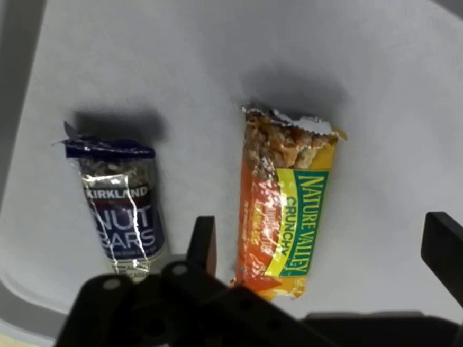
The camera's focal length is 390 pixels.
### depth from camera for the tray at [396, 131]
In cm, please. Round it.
19

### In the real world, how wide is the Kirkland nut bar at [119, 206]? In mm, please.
35

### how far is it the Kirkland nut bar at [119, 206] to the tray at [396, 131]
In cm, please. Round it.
14

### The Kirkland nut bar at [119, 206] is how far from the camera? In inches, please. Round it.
8

